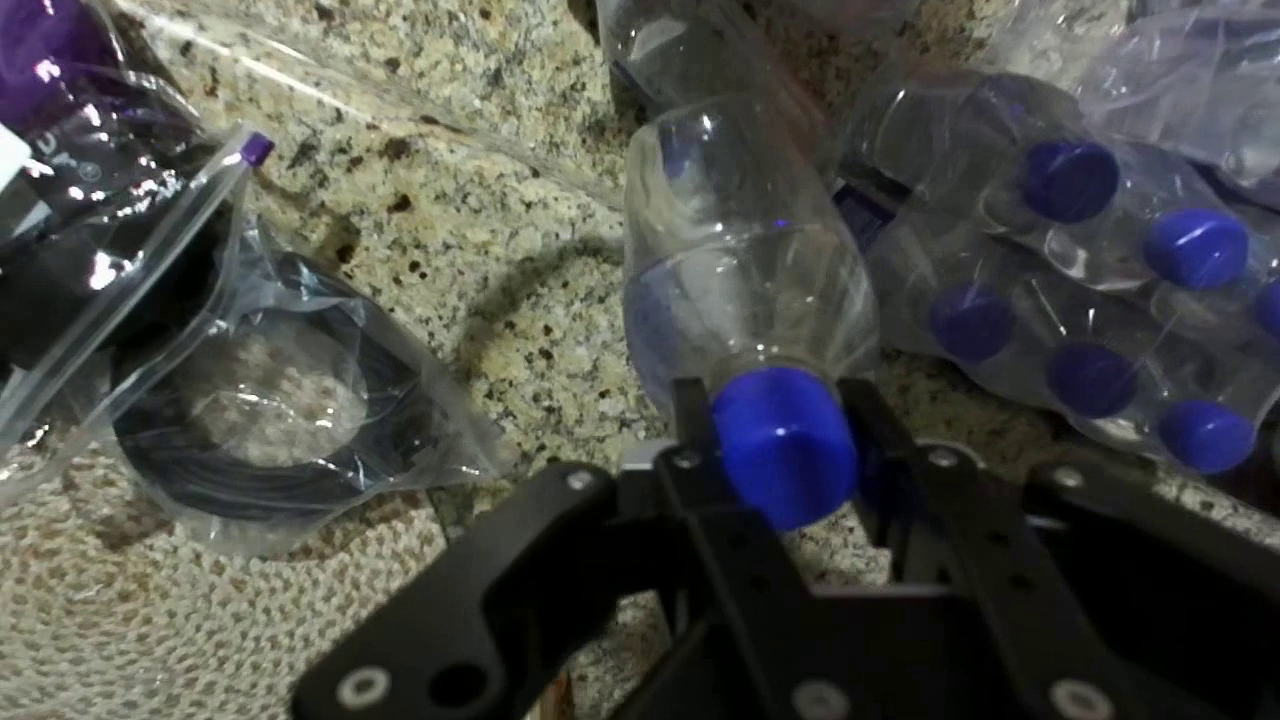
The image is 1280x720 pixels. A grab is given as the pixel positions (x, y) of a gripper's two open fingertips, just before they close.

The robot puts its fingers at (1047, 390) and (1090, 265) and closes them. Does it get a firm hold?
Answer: No

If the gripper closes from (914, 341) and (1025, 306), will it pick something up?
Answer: No

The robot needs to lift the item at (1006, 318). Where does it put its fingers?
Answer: [[961, 389], [998, 256]]

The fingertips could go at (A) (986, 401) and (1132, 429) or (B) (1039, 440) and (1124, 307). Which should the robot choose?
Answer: B

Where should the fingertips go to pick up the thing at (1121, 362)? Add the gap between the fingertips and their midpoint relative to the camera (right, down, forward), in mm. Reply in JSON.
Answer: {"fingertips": [[1047, 427], [1109, 318]], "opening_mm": 53, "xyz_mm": [190, 5, 322]}

